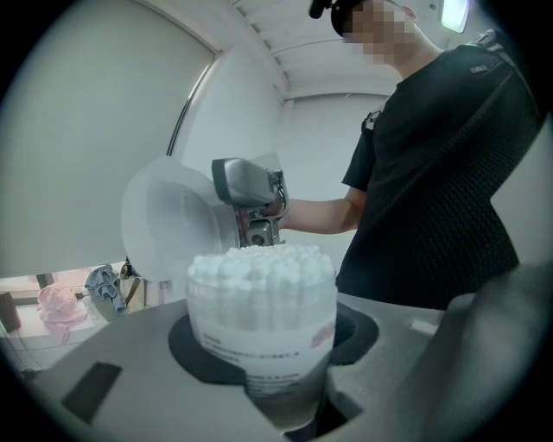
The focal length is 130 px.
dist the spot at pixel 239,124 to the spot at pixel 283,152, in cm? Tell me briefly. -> approx 67.4 cm
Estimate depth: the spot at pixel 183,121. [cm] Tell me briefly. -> Roughly 75.3 cm.
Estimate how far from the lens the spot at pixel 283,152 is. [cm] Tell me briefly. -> It's about 151.4 cm away.
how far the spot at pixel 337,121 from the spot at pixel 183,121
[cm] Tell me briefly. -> Just about 162.8 cm.
